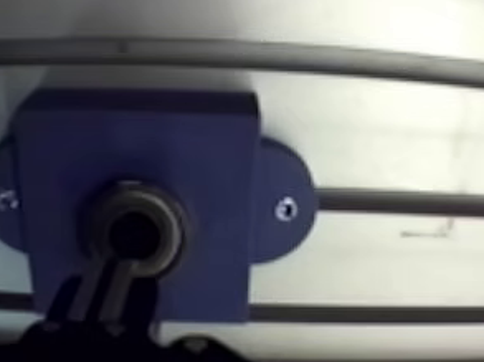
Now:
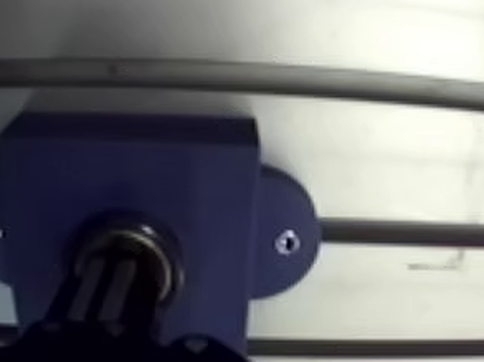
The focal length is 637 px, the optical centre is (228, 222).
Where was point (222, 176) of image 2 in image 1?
[225, 143]
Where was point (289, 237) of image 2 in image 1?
[288, 204]
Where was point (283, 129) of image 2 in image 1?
[282, 103]
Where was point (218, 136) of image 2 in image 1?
[221, 110]
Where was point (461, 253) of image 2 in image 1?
[451, 222]
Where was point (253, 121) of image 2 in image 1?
[254, 96]
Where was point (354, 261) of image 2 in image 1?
[349, 229]
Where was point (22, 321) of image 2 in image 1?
[36, 285]
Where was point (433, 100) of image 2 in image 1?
[422, 76]
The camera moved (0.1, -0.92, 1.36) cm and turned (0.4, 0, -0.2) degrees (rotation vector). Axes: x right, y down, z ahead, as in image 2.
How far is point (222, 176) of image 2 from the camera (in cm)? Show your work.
Same point in image 1: (225, 143)
Lens distortion: small
Without the rotation = (225, 143) rotated by (-0.4, 0, 0.2) degrees = (225, 148)
Disparity in y = 148 - 176 = -28 px
Pixels from centre = 148 - 222 = -74 px
Depth = (focal length × move down - pixels from centre × move ahead) / disparity = (637 × (-0.92) - (-74) × 1.36) / (-28) = (-586.04 - (-100.64)) / (-28) = -485.4 / (-28) = 17.3 cm
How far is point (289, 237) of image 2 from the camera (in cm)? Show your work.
Same point in image 1: (288, 204)
Lens distortion: small
Without the rotation = (288, 204) rotated by (-0.4, 0, 0.2) degrees = (288, 209)
Disparity in y = 209 - 237 = -28 px
Pixels from centre = 209 - 222 = -13 px
Depth = (focal length × move down - pixels from centre × move ahead) / disparity = (637 × (-0.92) - (-13) × 1.36) / (-28) = (-586.04 - (-17.68)) / (-28) = -568.36 / (-28) = 20.3 cm
